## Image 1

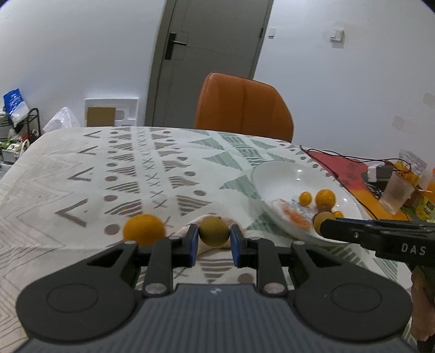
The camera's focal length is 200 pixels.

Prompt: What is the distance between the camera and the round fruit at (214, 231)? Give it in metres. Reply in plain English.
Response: Close to 0.139 meters.

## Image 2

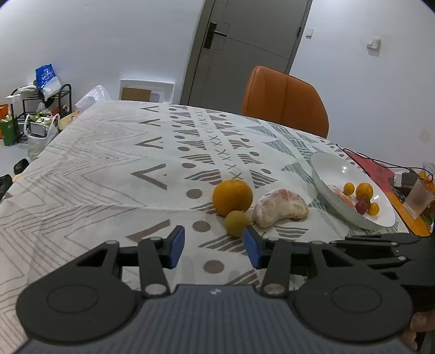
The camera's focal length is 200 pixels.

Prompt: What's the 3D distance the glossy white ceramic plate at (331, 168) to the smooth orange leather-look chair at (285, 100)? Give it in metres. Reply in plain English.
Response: About 0.541 meters.

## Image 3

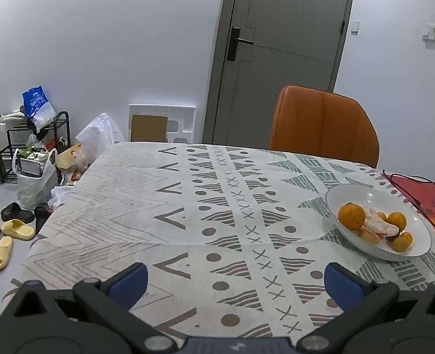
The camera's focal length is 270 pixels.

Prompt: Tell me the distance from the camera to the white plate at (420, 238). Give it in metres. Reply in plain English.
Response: 0.352 meters or so.

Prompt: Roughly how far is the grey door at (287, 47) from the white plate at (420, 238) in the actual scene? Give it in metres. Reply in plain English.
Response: roughly 1.625 meters

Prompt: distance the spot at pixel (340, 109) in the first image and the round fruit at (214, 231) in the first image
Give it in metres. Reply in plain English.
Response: approx 1.095 meters

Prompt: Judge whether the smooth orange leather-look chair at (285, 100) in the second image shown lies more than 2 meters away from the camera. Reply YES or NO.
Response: NO

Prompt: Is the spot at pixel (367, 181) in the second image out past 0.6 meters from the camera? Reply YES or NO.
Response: NO

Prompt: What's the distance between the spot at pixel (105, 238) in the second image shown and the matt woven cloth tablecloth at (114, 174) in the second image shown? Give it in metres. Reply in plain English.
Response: They're about 0.089 meters apart.

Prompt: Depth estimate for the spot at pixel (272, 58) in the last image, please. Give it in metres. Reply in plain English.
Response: It's roughly 1.665 meters from the lens.

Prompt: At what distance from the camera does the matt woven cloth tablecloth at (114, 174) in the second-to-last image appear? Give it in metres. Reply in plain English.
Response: Estimated at 0.217 meters.

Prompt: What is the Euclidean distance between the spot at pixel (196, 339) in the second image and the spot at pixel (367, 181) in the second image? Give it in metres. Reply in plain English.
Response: ~0.457 meters

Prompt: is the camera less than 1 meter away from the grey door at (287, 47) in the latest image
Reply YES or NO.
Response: NO

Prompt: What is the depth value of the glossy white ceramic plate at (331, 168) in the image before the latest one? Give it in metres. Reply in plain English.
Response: Around 0.361 meters.

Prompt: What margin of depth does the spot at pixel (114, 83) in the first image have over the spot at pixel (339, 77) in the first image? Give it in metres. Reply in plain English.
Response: Around 0.456 meters, I think.

